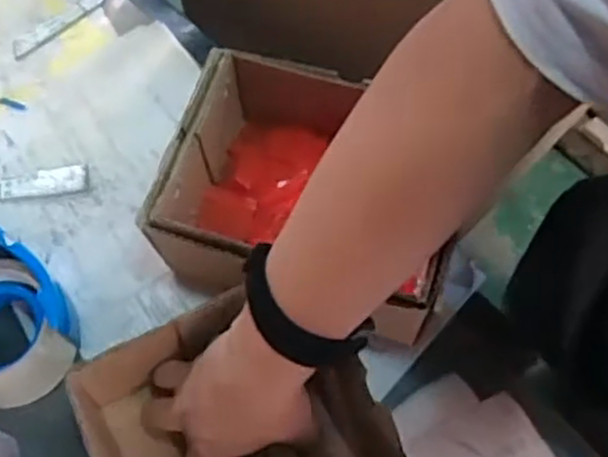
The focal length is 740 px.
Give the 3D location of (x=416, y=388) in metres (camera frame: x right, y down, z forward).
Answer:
(0.079, 0.112, 0.525)

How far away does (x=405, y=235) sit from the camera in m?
0.33

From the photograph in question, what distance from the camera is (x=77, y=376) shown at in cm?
43.4

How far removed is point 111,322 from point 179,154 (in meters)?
0.14

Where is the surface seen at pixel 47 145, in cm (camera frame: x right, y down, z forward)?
(-21.8, -7.0, 61.5)

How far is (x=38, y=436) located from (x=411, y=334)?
280mm

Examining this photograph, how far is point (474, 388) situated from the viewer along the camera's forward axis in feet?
1.72

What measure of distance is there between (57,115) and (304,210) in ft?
1.20

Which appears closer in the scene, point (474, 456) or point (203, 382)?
point (203, 382)

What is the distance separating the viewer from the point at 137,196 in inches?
23.44

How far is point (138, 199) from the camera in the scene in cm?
59.5

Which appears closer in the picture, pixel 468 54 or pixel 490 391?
pixel 468 54

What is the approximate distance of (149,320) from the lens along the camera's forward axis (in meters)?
0.55

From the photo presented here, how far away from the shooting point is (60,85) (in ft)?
2.13

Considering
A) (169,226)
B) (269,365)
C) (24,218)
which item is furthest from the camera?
(24,218)

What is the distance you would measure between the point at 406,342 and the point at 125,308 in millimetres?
211

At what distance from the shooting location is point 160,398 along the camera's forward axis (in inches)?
18.89

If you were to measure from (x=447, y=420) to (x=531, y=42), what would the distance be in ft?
1.04

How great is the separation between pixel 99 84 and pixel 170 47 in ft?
0.24

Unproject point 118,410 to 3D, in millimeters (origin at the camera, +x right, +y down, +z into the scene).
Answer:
(-132, 130, 517)

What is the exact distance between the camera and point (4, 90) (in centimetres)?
64.7

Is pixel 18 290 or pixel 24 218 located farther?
pixel 24 218

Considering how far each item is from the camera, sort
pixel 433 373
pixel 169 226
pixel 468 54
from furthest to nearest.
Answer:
pixel 433 373, pixel 169 226, pixel 468 54
